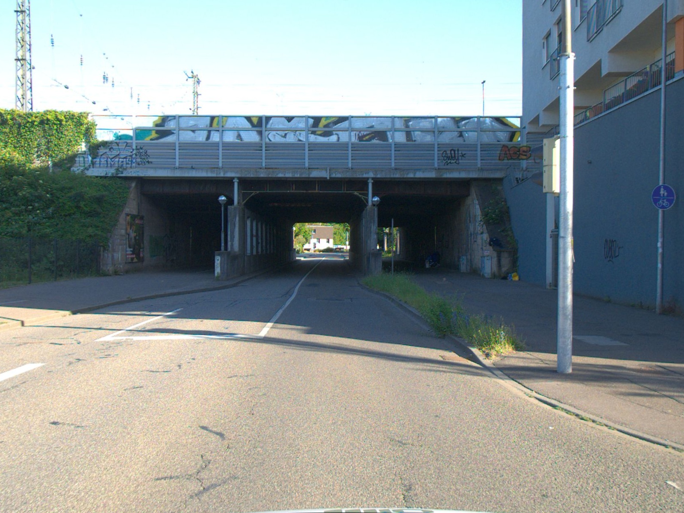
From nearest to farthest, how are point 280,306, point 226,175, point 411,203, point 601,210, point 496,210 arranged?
point 280,306, point 601,210, point 496,210, point 226,175, point 411,203

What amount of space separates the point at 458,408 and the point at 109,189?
1383 inches

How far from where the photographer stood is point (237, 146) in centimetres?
4005

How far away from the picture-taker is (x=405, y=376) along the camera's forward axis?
30.0 ft

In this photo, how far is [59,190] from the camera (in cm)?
3700

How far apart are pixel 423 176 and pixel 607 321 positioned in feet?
83.3

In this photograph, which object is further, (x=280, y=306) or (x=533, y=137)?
(x=533, y=137)

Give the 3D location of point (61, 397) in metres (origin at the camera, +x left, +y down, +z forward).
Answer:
(3.08, 1.47, 7.58)

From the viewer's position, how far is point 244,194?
137 ft

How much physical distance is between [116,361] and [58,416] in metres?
3.73

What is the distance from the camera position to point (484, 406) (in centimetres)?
745

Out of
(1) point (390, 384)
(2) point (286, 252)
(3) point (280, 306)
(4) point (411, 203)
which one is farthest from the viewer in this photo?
(2) point (286, 252)

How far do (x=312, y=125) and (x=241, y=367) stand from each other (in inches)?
1262

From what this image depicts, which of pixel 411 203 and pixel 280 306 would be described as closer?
pixel 280 306

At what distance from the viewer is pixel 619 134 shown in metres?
20.6

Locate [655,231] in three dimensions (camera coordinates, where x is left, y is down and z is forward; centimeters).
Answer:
(-834, -63, 1836)

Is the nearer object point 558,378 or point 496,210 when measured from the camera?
point 558,378

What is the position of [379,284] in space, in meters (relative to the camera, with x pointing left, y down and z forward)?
(-1.54, 1.09, 28.33)

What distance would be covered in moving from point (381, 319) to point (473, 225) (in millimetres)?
25501

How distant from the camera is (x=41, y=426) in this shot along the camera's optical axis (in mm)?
6237

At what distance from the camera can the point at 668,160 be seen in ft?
58.0

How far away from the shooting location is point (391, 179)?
41.4 m

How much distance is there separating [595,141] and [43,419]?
20.1 metres
